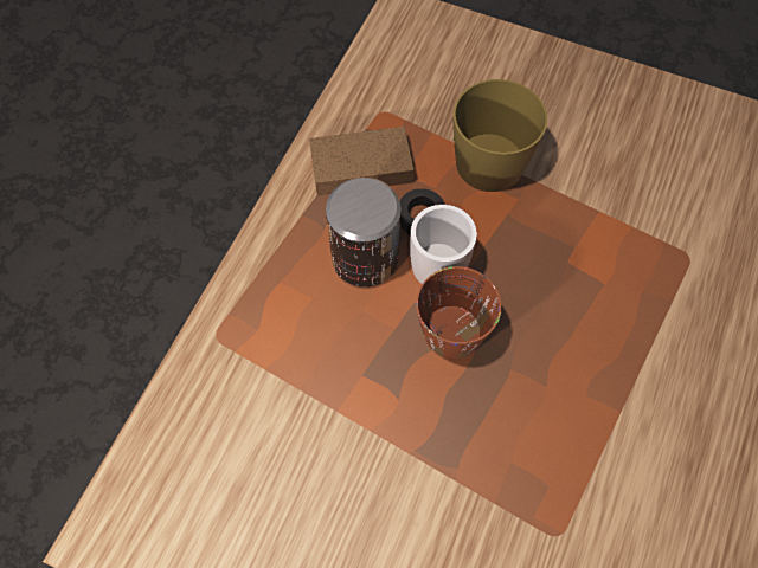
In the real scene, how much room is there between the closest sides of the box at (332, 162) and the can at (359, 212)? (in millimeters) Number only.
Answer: 54
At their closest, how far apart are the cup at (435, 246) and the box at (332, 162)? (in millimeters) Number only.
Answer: 80
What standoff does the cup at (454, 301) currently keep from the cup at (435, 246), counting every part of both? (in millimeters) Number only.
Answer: 5
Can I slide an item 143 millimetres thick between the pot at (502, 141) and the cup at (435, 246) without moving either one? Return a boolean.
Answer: False
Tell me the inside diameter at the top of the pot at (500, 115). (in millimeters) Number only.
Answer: 97
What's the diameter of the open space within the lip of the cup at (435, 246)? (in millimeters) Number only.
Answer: 58
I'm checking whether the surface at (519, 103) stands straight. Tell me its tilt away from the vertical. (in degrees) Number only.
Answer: 6
